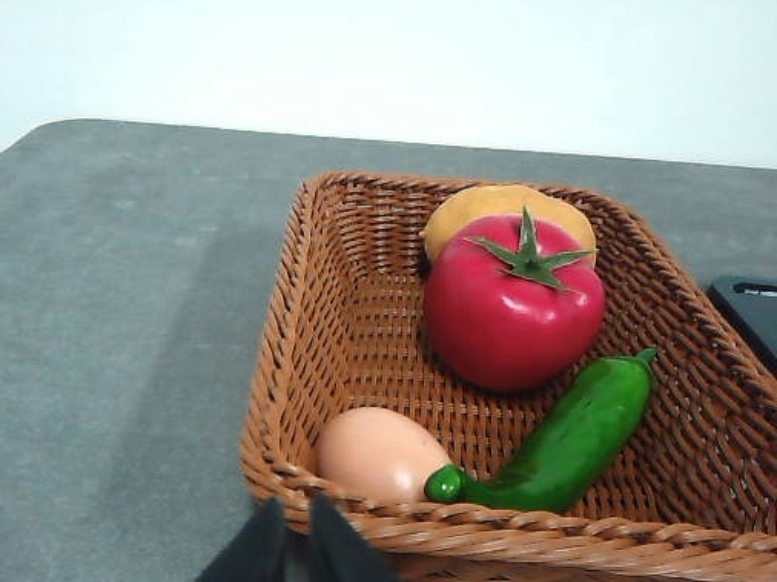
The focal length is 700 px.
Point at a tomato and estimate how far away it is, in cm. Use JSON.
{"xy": [512, 306], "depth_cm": 29.6}
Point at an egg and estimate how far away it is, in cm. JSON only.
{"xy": [375, 452], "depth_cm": 24.7}
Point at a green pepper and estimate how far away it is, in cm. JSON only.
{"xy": [587, 426], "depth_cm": 27.6}
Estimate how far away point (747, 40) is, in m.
0.648
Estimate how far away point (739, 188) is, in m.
0.649
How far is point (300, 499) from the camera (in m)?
0.205
